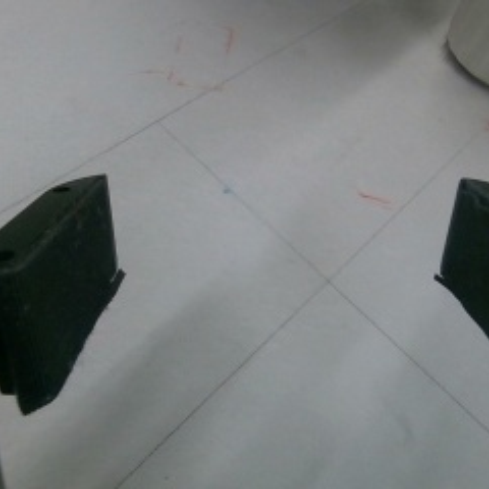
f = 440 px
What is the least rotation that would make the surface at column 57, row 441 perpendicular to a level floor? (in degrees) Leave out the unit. 90
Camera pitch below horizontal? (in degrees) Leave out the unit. 61
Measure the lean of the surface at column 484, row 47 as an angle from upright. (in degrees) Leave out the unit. 3
